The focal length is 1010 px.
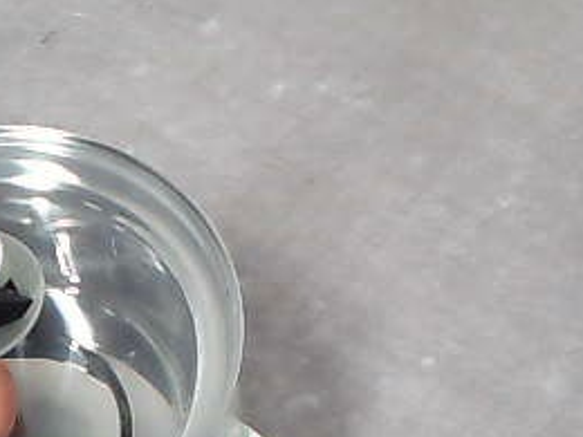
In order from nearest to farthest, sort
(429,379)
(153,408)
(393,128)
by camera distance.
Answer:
(153,408) → (429,379) → (393,128)

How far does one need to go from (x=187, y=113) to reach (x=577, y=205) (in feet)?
0.892

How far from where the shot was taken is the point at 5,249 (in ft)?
1.366

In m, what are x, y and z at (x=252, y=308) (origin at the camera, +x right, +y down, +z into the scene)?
(-0.024, 0.055, 0.617)

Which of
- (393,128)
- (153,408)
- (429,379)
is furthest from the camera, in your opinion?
(393,128)

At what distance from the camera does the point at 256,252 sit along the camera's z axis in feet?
2.116

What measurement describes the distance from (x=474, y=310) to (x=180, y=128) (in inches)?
9.37

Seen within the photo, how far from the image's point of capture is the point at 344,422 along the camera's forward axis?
1.878 feet

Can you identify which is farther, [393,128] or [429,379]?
[393,128]

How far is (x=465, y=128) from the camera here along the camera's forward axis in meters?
0.720

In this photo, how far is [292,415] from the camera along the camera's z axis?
57.3 centimetres

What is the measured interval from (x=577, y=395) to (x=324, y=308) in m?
0.157

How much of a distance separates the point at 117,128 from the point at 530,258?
0.291 m

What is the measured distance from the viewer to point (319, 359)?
0.597 m

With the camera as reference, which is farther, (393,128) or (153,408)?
(393,128)

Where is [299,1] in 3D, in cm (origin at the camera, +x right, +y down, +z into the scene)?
(0.5, -16.5, 79.5)

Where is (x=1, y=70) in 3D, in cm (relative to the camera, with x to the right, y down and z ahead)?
(-20.9, -10.6, 73.2)

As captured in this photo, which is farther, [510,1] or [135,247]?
[510,1]

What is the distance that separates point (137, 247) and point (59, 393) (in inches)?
4.17

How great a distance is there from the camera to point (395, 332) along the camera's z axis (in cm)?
61.3

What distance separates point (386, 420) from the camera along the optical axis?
575mm

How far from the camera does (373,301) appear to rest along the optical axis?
62.6 cm

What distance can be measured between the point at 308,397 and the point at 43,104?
293 mm
